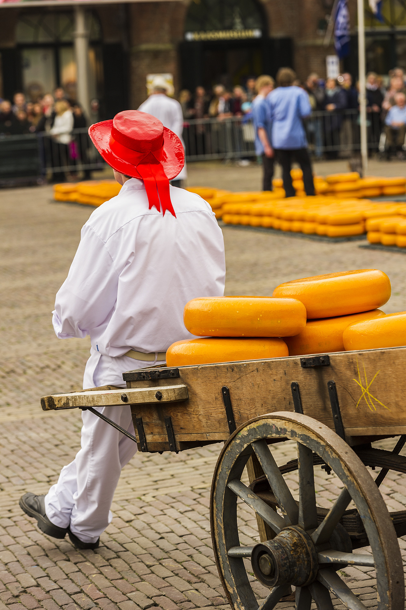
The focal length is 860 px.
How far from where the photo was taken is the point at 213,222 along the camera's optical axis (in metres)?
3.54

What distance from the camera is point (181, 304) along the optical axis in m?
3.45

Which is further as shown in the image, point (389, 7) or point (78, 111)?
point (389, 7)

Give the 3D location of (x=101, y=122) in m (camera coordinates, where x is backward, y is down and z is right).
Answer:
(-3.49, -0.74, -0.41)

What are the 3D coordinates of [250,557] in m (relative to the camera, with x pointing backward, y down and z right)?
(-2.69, 0.79, 0.15)

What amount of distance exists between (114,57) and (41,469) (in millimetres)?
25060

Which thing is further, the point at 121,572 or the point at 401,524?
the point at 121,572

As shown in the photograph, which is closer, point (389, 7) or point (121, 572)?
point (121, 572)

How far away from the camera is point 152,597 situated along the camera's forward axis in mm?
3439

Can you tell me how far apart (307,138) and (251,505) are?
2232 centimetres

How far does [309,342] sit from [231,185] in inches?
648

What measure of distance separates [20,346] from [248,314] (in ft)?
17.0

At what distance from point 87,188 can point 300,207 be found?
635 cm

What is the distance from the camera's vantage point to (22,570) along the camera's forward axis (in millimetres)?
3752

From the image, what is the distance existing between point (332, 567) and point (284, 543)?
0.59ft

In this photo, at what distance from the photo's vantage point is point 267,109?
14.5 metres

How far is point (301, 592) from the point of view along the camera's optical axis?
2.63 meters

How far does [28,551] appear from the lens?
13.0 ft

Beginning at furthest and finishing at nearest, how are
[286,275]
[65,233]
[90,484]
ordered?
[65,233] > [286,275] > [90,484]

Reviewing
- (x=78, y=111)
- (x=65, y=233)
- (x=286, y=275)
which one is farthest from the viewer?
(x=78, y=111)

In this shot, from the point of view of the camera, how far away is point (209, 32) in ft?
93.8

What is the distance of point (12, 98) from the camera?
27703 mm

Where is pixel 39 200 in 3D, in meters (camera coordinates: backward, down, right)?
(-19.72, -2.40, -3.75)
